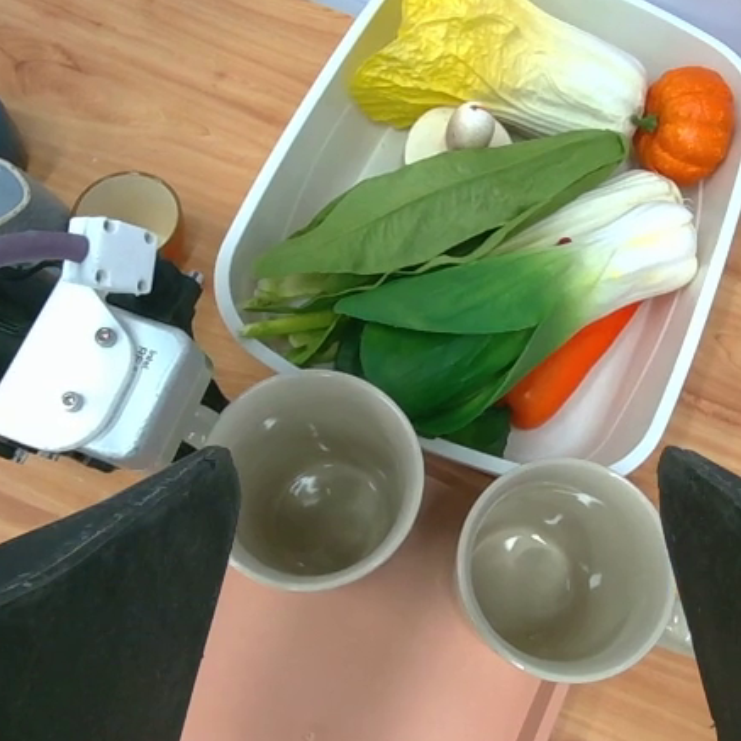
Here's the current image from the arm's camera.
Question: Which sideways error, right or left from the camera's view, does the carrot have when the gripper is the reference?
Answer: right

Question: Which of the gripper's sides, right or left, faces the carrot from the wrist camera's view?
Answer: right

